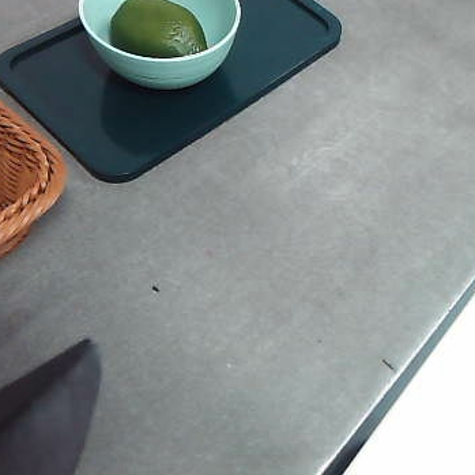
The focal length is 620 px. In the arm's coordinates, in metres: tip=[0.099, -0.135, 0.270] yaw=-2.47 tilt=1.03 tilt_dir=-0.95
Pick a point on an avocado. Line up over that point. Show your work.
Avocado: pixel (150, 26)
Going straight down, the gripper lands: below the picture
Error right in the picture ≈ -0.104 m
Error up in the picture ≈ 0.352 m
Picture right, in the arm's axes = (cos(yaw), sin(yaw)) = (cos(-2.47), sin(-2.47)) = (-0.783, -0.622)
Picture up, in the arm's axes = (-sin(yaw), cos(yaw)) = (0.622, -0.783)
Move = error right × picture right + error up × picture up = -0.104 × (-0.783, -0.622) + 0.352 × (0.622, -0.783) = (0.300, -0.211) m
Goal = tip + move = (0.099, -0.135) + (0.300, -0.211) = (0.399, -0.346) m
Distance to move = √(0.300² + (-0.211)²) = 0.367 m
Lined up already (within 0.02 m)? 0.367 ≥ 0.02, so no
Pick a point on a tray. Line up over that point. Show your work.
Tray: pixel (120, 128)
Going straight down, the gripper lands: below the picture
Error right in the picture ≈ -0.123 m
Error up in the picture ≈ 0.288 m
Picture right, in the arm's axes = (cos(yaw), sin(yaw)) = (cos(-2.47), sin(-2.47)) = (-0.783, -0.622)
Picture up, in the arm's axes = (-sin(yaw), cos(yaw)) = (0.622, -0.783)
Move = error right × picture right + error up × picture up = -0.123 × (-0.783, -0.622) + 0.288 × (0.622, -0.783) = (0.275, -0.149) m
Goal = tip + move = (0.099, -0.135) + (0.275, -0.149) = (0.374, -0.284) m
Distance to move = √(0.275² + (-0.149)²) = 0.313 m
Lined up already (within 0.02 m)? 0.313 ≥ 0.02, so no
